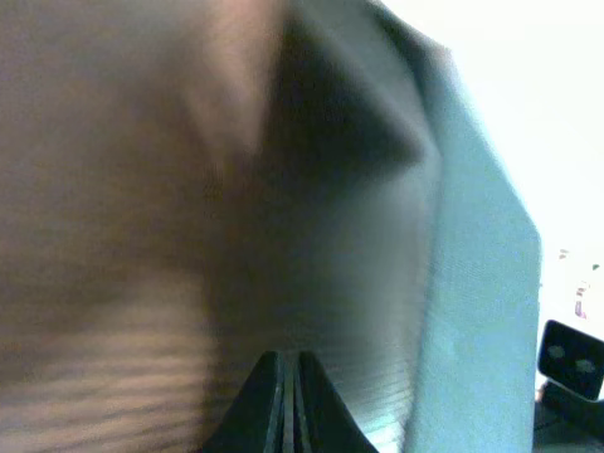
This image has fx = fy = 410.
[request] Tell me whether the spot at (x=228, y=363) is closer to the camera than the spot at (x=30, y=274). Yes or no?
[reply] No
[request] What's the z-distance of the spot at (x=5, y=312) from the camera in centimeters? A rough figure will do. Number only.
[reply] 8
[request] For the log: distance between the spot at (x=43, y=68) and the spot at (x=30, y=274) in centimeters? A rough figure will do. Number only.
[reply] 4
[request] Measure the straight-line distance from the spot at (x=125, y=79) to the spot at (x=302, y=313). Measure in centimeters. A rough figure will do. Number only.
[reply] 11
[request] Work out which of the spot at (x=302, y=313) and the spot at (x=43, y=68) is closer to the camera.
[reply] spot at (x=43, y=68)
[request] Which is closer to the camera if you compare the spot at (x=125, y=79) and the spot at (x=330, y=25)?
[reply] spot at (x=125, y=79)
